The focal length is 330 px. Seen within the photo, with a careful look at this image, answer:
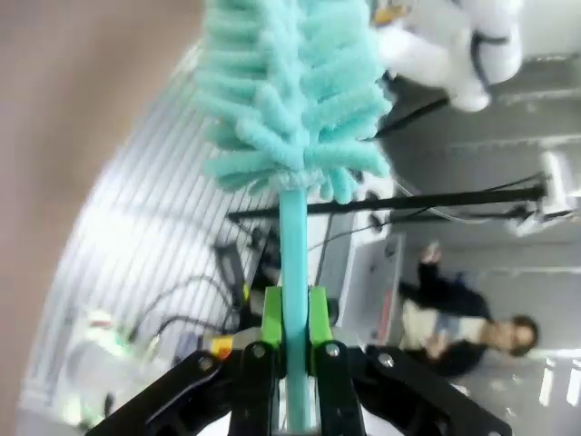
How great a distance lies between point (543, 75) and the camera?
2356 millimetres

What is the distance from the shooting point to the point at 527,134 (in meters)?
2.279

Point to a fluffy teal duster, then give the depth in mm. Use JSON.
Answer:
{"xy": [291, 90], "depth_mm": 98}

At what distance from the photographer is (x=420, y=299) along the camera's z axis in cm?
160.0

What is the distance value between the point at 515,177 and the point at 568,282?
0.971 metres

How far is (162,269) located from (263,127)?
2.086ft

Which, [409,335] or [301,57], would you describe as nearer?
[301,57]

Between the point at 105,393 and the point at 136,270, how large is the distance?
10.91 inches

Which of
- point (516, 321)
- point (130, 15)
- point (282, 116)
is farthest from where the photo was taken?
point (516, 321)

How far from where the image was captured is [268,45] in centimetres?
9.2

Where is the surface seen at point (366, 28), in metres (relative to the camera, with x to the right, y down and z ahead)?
(0.027, -0.070, 0.102)

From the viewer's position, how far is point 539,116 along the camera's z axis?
2256 millimetres

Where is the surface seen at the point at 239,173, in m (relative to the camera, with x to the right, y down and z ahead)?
(-0.017, -0.017, 0.107)

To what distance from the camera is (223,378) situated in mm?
96

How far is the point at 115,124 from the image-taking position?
1.481ft

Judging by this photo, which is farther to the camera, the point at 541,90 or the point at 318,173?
the point at 541,90

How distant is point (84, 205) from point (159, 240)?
0.844 feet

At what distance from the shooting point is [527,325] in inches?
46.73
